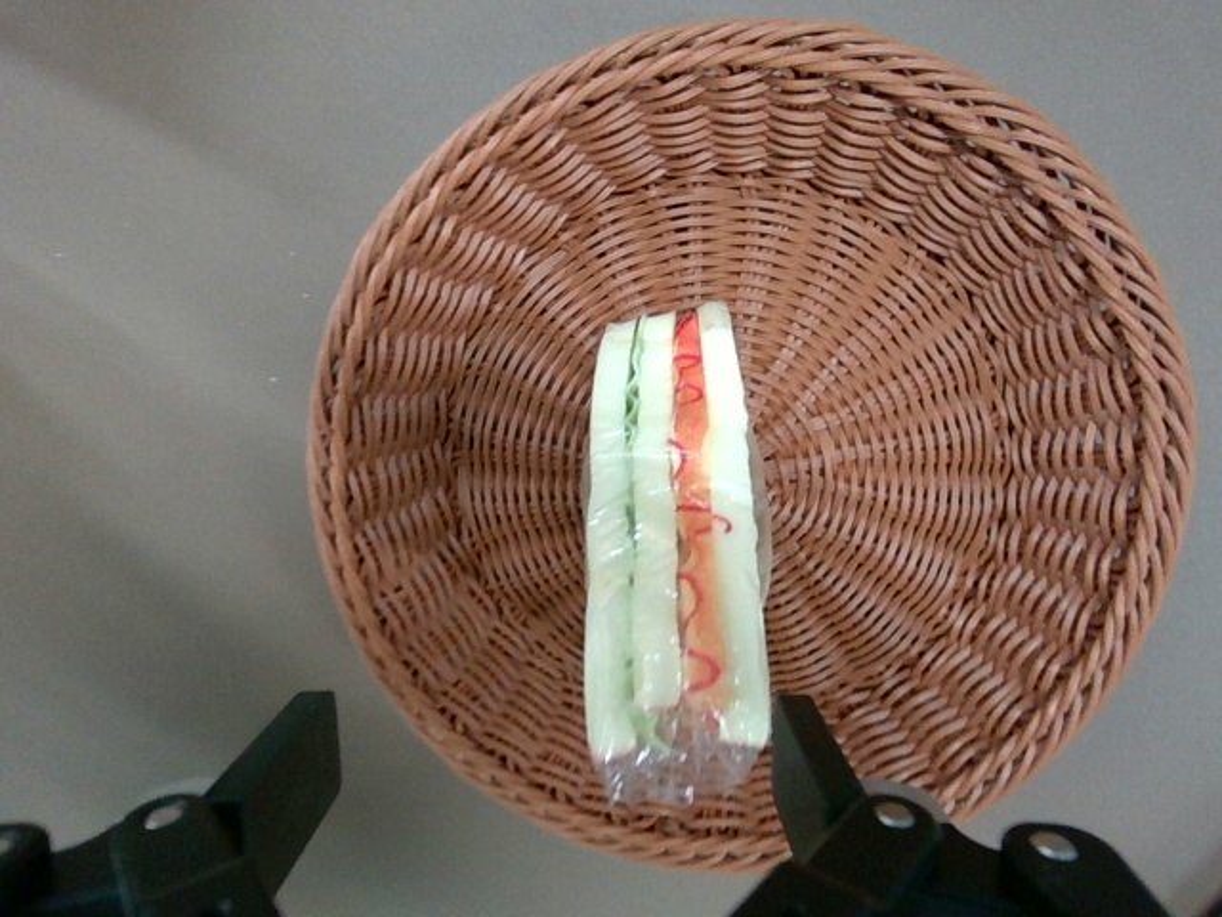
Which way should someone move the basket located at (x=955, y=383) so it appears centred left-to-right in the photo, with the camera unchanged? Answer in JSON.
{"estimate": "left"}
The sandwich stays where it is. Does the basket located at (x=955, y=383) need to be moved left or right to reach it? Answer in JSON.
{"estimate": "left"}
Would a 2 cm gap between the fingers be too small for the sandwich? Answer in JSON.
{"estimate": true}
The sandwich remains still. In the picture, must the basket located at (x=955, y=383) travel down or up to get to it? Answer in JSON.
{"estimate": "down"}
